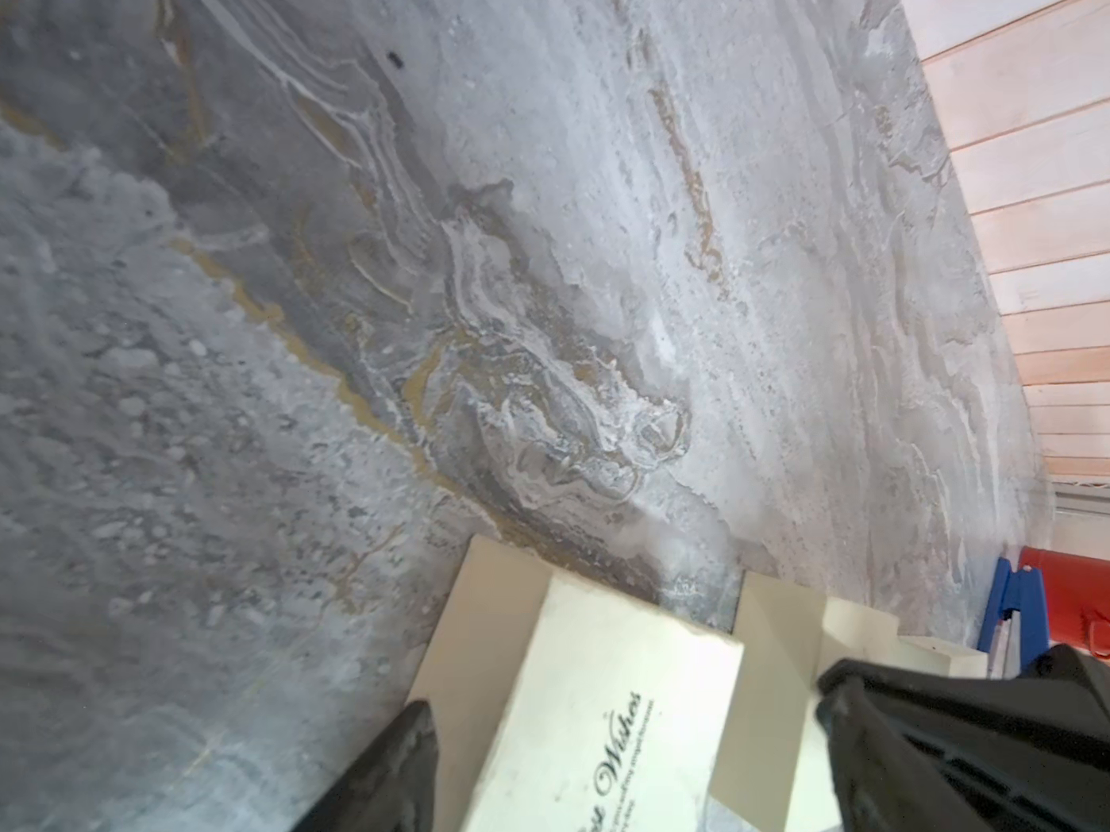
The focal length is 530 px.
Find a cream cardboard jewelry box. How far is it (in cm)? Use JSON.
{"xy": [576, 689], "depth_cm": 10.7}
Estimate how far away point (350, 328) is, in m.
0.113
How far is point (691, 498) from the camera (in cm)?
19.3
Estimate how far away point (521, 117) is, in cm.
13.9
